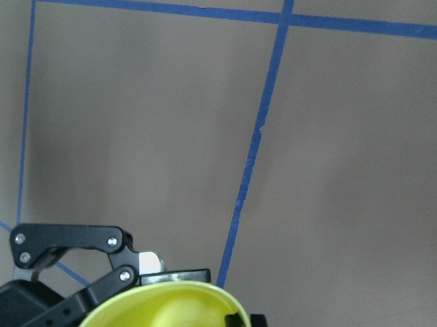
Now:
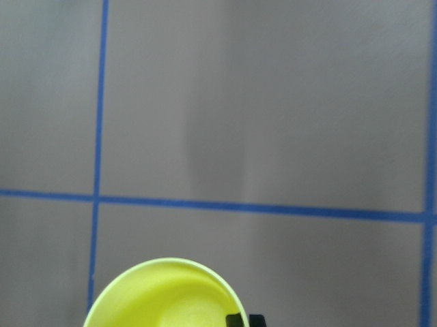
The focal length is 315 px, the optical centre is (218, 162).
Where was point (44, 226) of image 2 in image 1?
[185, 69]
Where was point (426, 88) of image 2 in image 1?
out of view
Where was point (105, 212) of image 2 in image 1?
[286, 54]
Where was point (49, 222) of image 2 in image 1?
[193, 63]
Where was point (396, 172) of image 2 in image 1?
out of view
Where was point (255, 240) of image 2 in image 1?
out of view
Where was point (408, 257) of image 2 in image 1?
out of view
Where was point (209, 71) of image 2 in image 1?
out of view
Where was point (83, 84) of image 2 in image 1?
out of view
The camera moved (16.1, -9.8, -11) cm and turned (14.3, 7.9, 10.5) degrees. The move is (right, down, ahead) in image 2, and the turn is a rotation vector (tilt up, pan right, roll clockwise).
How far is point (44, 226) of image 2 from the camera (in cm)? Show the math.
Same point in image 1: (185, 69)
Lens distortion: small
Corrected for the turn = (185, 69) rotated by (-14.3, -7.9, -10.5) degrees = (133, 160)
Shift in x = 133 - 44 = 89 px
Pixels from centre = 133 - 218 = -85 px
Depth = (focal length × move right - pixels from centre × move ahead) / shift = (315 × 16.1 - (-85) × (-11)) / 89 = (5071.5 - 935) / 89 = 4136.5 / 89 = 46.5 cm
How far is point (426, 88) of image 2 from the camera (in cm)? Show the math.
Same point in image 1: out of view, so can't triangulate
Depth by eye ≈ 29.6 cm
